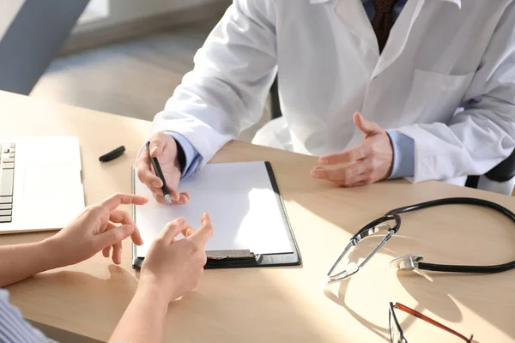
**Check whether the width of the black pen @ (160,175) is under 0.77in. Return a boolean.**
True

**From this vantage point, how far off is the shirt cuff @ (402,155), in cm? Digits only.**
145.9

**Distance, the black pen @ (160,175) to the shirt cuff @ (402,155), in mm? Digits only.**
378

